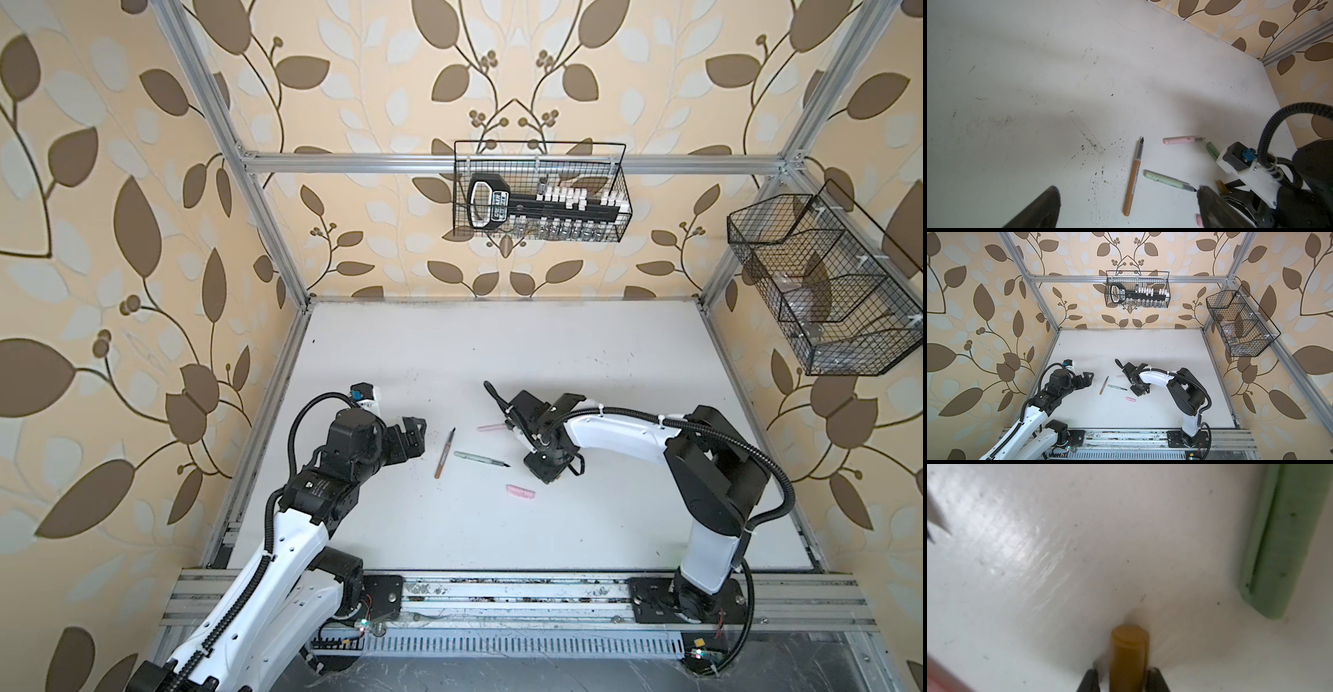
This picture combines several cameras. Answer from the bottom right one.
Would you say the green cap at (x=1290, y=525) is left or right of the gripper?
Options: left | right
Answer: right
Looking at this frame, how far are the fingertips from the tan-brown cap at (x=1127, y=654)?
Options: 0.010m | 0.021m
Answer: 0.021m
